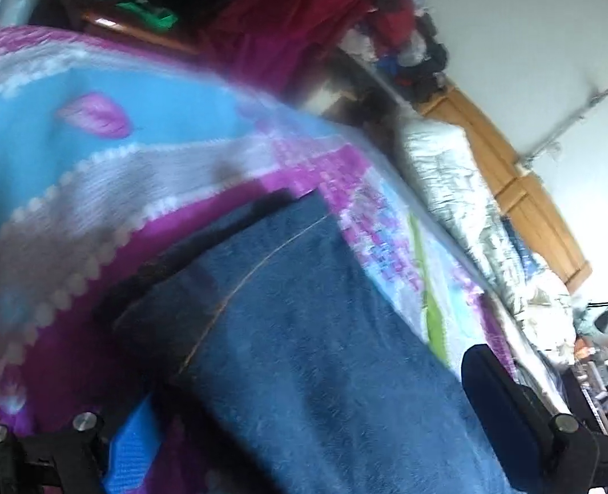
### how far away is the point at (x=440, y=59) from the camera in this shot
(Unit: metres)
1.47 meters

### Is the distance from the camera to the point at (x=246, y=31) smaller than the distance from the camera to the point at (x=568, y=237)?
Yes

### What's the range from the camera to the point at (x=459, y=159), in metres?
1.33 meters

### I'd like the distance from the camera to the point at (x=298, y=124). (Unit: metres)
0.57 meters

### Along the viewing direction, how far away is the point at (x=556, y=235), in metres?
1.63 meters

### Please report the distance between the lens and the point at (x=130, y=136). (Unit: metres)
0.18 meters

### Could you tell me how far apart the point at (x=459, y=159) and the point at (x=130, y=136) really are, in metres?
1.41 meters

